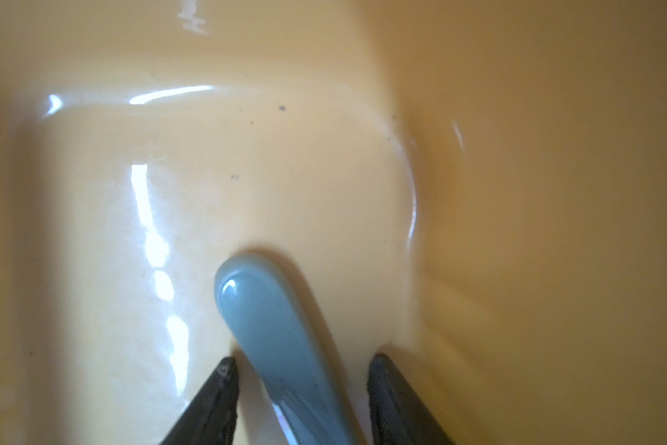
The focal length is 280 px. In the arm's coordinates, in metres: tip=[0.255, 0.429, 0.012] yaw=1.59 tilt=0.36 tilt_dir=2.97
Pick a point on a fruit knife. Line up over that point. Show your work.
Fruit knife: pixel (277, 342)
Going straight down, the gripper lands at: (298, 373)
Gap right in the picture ~ -0.008 m
Gap up in the picture ~ 0.012 m
Picture right, in the arm's axes = (cos(yaw), sin(yaw)) = (cos(1.59), sin(1.59)) = (-0.019, 1.000)
Picture up, in the arm's axes = (-sin(yaw), cos(yaw)) = (-1.000, -0.019)
Move = gap right * picture right + gap up * picture up = -0.008 * (-0.019, 1.000) + 0.012 * (-1.000, -0.019) = (-0.012, -0.008) m
Goal = tip + move = (0.255, 0.429) + (-0.012, -0.008) = (0.243, 0.421) m
Distance to move = sqrt((-0.012)**2 + (-0.008)**2) = 0.014 m
Lined up already (within 0.02 m)? 0.014 < 0.02, so yes
